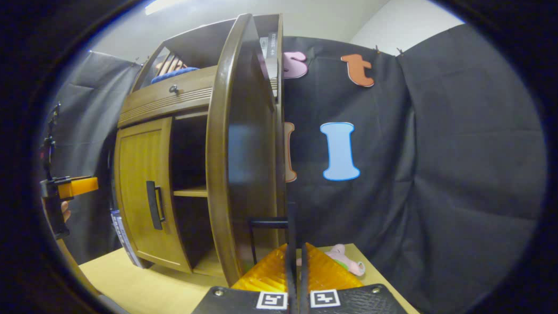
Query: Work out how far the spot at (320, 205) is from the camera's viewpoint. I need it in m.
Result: 0.73 metres
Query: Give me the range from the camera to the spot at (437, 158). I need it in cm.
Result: 56 centimetres
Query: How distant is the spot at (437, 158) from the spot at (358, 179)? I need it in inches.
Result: 18 inches
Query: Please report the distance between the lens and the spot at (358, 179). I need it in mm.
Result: 728 millimetres
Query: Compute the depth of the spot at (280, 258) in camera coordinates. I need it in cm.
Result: 10 centimetres
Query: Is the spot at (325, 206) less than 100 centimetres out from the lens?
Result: yes
